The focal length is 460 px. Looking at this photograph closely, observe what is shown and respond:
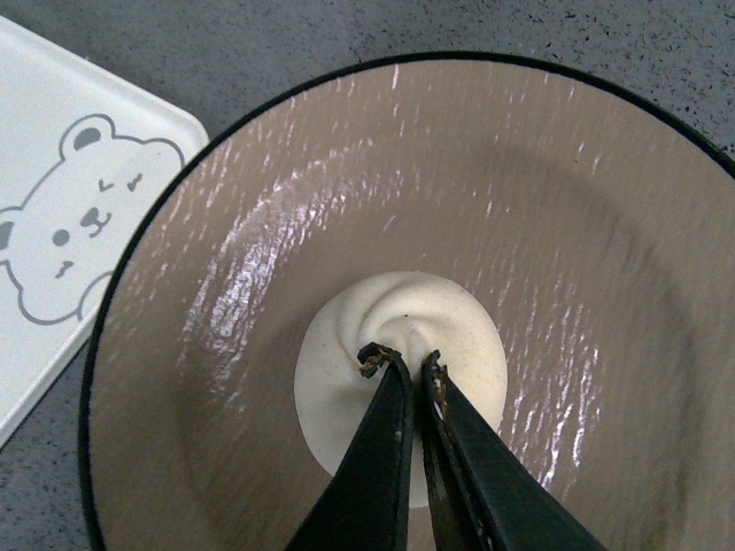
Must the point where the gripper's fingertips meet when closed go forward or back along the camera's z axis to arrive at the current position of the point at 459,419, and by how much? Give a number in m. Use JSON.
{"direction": "back", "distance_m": 0.023}

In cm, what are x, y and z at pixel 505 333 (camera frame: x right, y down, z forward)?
(4.6, 1.7, 15.0)

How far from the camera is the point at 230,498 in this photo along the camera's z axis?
14.7 cm

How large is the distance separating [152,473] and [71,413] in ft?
0.288

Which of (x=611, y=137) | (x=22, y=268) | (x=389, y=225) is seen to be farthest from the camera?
(x=22, y=268)

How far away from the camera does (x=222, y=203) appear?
17.3 centimetres

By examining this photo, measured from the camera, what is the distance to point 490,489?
6.4 cm

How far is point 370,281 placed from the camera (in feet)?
0.376

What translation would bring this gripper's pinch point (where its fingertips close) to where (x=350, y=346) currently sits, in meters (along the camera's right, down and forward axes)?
(-0.013, -0.007, 0.004)

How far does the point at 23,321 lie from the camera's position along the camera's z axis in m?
0.225

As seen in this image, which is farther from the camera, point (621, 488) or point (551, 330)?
point (551, 330)

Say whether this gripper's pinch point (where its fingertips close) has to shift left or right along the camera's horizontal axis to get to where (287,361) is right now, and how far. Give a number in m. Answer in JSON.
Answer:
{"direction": "left", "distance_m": 0.038}

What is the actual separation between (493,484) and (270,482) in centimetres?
10.7

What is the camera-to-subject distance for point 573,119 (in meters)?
0.151

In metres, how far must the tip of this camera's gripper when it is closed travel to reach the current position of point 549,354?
0.065

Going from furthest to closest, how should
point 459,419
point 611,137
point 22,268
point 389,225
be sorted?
point 22,268 > point 389,225 > point 611,137 > point 459,419

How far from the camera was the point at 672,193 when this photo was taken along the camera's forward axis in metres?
0.136

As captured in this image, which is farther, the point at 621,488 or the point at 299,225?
the point at 299,225

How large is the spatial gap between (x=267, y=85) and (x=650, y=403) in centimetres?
22.7

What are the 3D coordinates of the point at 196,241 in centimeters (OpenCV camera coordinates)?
(-6.3, -1.5, 17.0)

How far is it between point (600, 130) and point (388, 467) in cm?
13.2

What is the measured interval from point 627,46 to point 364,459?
8.81 inches

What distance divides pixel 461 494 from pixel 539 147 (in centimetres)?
12.7

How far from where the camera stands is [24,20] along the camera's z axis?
1.018ft

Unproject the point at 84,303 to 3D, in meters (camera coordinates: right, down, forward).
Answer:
(-0.137, 0.010, 0.221)

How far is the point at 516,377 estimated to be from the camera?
0.474 ft
